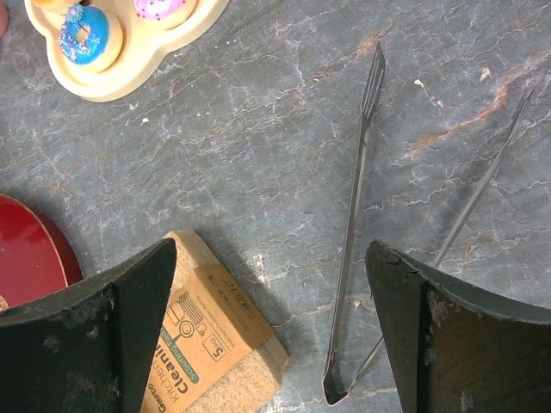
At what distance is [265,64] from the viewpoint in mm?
319

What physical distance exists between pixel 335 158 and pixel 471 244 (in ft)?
0.407

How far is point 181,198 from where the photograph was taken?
1.090 feet

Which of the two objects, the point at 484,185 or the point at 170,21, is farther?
the point at 170,21

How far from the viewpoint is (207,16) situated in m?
0.333

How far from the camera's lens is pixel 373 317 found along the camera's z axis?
0.266m

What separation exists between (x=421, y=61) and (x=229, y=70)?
175 millimetres

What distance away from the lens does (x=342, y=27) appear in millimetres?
300

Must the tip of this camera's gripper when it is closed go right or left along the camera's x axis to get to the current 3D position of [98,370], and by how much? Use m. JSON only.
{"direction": "left", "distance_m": 0.043}

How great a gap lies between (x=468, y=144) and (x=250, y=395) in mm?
247

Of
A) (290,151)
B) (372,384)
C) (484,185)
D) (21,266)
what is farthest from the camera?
(21,266)

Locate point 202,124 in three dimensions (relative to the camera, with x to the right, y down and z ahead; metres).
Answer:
(-0.071, -0.083, 0.334)

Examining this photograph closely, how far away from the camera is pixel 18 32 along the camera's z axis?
436mm

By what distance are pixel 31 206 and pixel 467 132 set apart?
0.461m

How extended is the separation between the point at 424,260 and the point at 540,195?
0.092 metres

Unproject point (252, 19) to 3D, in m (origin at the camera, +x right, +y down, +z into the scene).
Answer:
(-0.021, -0.185, 0.329)

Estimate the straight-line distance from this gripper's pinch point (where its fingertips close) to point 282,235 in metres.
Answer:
0.147

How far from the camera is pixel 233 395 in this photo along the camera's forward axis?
24.1cm

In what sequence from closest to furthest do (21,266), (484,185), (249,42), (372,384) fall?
(484,185) → (372,384) → (249,42) → (21,266)

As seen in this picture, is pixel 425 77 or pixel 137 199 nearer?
pixel 425 77

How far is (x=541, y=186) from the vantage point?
0.788ft

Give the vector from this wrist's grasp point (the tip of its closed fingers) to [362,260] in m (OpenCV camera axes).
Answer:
(0.073, 0.025, 0.124)

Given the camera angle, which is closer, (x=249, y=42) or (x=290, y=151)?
(x=290, y=151)

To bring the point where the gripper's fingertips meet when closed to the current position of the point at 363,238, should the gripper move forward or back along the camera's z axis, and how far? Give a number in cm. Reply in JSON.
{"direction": "forward", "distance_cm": 12.5}

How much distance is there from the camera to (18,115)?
0.419m

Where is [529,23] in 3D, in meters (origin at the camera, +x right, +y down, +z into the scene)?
(0.194, -0.140, 0.254)

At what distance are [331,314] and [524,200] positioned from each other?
0.168m
